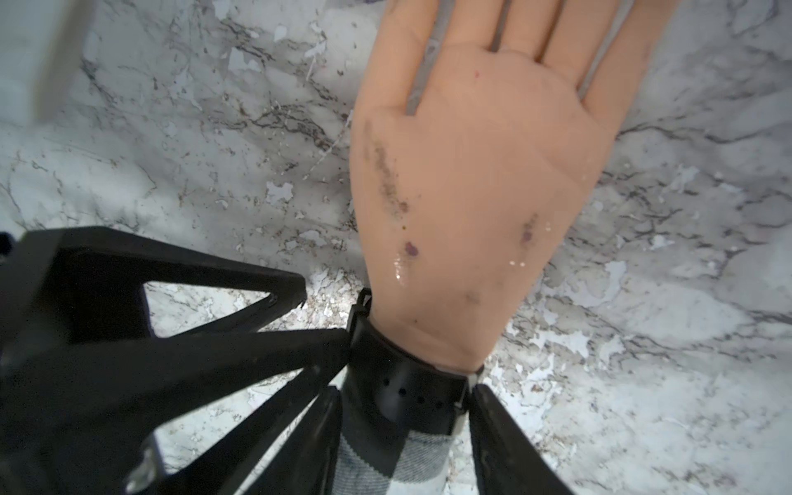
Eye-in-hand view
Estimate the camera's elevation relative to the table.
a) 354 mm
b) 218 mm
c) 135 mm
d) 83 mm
c) 135 mm
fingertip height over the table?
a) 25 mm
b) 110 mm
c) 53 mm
c) 53 mm
